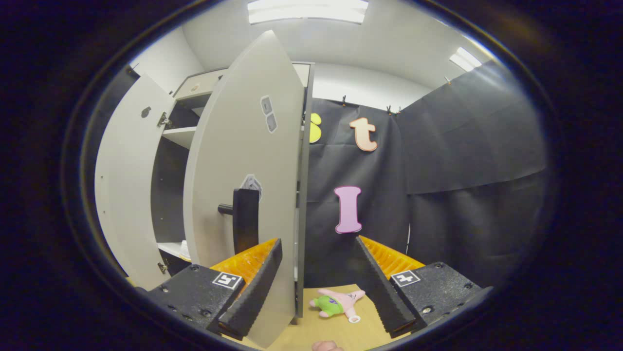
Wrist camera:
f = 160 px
Input: What's the z-distance of pixel (x=268, y=277) from the camera in centimeters?
Output: 9.4 cm
Input: Length of the straight line joining pixel (x=382, y=105) and pixel (x=424, y=92) in centimeters?
Output: 88.5 cm
Input: Compute the depth of pixel (x=415, y=115) in camera coordinates. Give it in centimeters.
Output: 83.3 cm
Input: Need depth of pixel (x=328, y=106) from the camera. Give it in centimeters.
Output: 101.2 cm
Input: Determine whether pixel (x=342, y=248) is positioned at a distance of less than 50 cm from the camera.
Output: no
Input: ok so pixel (x=424, y=92) and pixel (x=380, y=196), which one is further away from the camera in this shot
Output: pixel (x=424, y=92)
